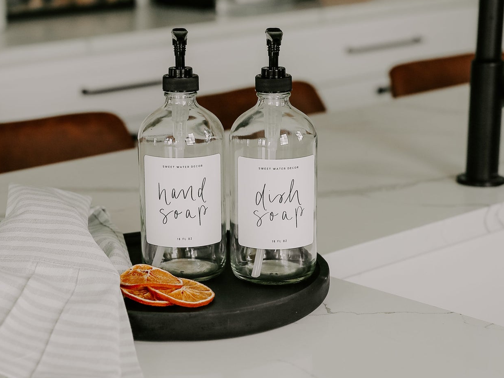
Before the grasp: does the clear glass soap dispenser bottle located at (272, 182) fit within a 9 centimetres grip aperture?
yes
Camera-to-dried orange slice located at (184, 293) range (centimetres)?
101.1 centimetres
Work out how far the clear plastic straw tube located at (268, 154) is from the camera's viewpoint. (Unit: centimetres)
105.1 centimetres
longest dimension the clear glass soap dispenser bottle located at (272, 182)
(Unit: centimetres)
20.4 centimetres
